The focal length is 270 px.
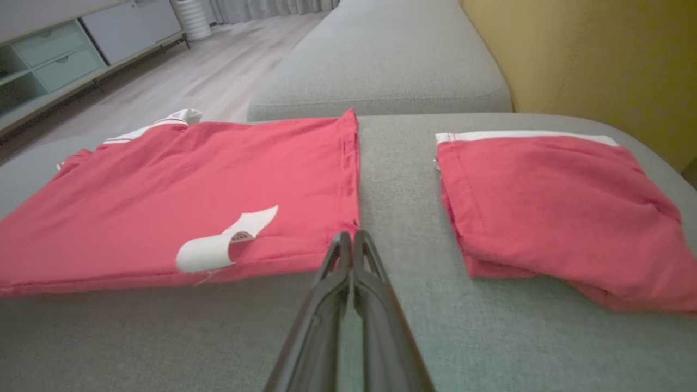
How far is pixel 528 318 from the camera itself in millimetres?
168

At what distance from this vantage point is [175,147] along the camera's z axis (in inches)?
13.66

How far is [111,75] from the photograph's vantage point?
2237 millimetres

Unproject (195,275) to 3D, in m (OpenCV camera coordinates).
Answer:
(-0.106, 0.040, 0.183)

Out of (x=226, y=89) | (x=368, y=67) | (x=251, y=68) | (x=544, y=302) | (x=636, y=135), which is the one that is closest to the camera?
(x=544, y=302)

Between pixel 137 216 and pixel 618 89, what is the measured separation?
640 millimetres

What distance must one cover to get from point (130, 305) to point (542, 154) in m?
0.338

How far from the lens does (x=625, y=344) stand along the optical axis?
5.99 inches

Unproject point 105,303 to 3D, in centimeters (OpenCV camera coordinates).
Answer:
(-19.5, 6.9, 20.8)

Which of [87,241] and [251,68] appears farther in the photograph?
[251,68]

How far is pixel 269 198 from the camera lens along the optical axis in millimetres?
245

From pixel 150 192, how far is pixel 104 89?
2.624 m

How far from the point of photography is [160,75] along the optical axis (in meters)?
2.055

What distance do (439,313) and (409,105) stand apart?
42.6 centimetres

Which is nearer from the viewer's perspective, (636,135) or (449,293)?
(449,293)

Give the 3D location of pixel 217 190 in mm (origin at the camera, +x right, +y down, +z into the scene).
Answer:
(-131, -27, 266)

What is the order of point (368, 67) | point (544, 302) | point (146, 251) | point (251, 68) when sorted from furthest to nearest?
point (251, 68), point (368, 67), point (146, 251), point (544, 302)

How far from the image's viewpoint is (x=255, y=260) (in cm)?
18.1

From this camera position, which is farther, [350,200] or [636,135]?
[636,135]

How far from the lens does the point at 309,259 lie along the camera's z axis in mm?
172

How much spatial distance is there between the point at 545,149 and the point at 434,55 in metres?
0.465

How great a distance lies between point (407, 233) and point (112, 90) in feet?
8.897

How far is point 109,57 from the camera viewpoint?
6.084ft
